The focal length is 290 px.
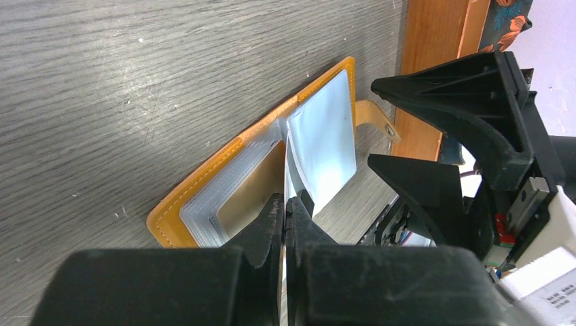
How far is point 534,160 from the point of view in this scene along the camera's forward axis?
151 millimetres

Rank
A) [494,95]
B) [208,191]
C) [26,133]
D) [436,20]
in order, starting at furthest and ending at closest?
[436,20] → [494,95] → [208,191] → [26,133]

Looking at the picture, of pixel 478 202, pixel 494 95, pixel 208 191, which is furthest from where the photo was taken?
pixel 478 202

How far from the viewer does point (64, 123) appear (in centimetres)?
8.8

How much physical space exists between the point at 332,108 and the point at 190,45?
3.92 inches

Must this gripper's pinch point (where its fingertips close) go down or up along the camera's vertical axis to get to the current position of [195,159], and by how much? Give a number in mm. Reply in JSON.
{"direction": "up", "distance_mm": 20}

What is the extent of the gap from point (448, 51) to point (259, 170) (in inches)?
8.32

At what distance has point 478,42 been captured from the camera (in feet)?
1.009

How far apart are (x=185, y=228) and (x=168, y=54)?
0.072m

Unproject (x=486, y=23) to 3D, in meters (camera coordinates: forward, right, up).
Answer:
(0.306, 0.209, 0.150)

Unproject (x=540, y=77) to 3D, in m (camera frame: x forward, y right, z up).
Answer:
(0.512, 0.446, 0.155)

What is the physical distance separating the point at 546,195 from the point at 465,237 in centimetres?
7.4

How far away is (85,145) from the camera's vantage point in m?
0.094

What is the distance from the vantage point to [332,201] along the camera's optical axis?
0.251 metres

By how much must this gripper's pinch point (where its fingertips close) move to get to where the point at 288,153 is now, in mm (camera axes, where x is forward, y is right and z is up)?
(15, 3, 24)

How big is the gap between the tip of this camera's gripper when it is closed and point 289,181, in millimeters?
21

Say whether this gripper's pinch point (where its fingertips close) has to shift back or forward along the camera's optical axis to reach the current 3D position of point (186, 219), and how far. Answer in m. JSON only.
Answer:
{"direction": "back", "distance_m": 0.023}

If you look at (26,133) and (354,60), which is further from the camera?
(354,60)

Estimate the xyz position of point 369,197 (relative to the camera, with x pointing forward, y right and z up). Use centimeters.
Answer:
(32.7, 9.2, -3.6)

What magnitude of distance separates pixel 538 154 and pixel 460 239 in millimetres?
78

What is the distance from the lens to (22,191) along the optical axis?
0.279 feet

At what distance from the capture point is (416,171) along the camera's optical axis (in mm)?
253

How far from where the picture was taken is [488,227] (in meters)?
0.174

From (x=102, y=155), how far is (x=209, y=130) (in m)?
0.044

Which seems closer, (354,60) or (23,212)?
(23,212)

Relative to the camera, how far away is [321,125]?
0.598 ft
